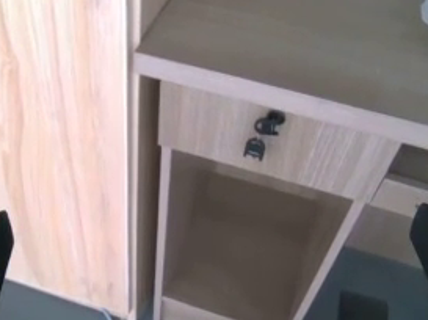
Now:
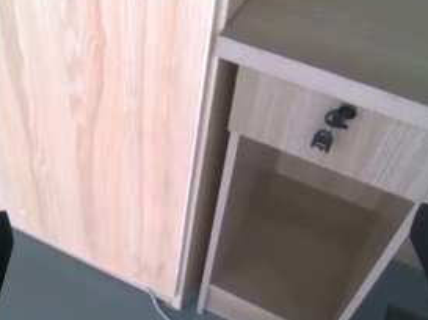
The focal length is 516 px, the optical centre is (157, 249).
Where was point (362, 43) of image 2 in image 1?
[282, 46]
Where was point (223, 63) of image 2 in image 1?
[144, 79]
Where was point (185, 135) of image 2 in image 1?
[115, 155]
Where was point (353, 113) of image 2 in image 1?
[282, 119]
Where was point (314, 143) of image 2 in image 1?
[246, 152]
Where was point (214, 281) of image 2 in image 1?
[166, 293]
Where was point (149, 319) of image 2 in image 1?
out of view
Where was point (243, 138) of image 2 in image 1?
[175, 152]
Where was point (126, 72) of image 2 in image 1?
[44, 96]
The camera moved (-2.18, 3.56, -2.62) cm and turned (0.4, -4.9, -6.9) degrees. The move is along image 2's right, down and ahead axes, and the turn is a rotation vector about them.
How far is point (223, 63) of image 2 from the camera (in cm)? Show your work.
Match in image 1: (144, 79)
Lens distortion: small
Without the rotation = (144, 79) rotated by (-0.4, 4.9, 6.9) degrees = (208, 85)
Disparity in y = 85 - 63 = 22 px
Pixels from centre = 85 - 249 = -164 px
Depth = (focal length · move down - pixels from centre · move ahead) / disparity = (516 · 3.56 - (-164) · (-2.62)) / 22 = (1836.96 - 429.68) / 22 = 1407.28 / 22 = 64.0 cm
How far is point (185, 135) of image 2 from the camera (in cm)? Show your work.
Match in image 1: (115, 155)
Lens distortion: small
Without the rotation = (115, 155) rotated by (-0.4, 4.9, 6.9) degrees = (170, 157)
Disparity in y = 157 - 135 = 22 px
Pixels from centre = 157 - 249 = -92 px
Depth = (focal length · move down - pixels from centre · move ahead) / disparity = (516 · 3.56 - (-92) · (-2.62)) / 22 = (1836.96 - 241.04) / 22 = 1595.92 / 22 = 72.5 cm
